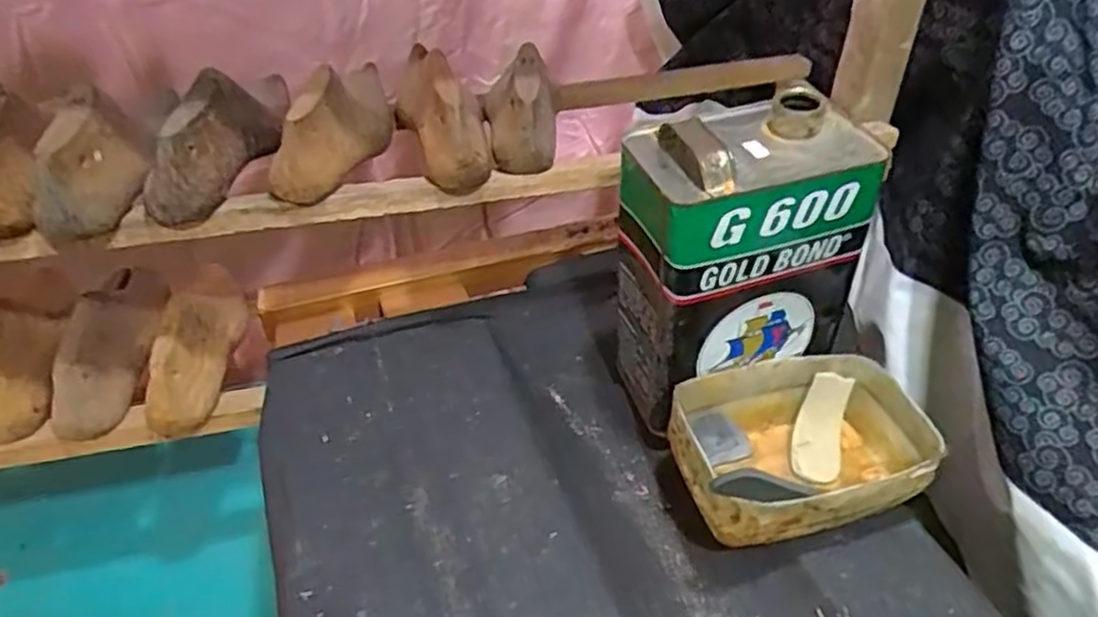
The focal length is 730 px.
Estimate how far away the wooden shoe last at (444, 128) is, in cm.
61.8
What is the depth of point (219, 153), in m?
0.574
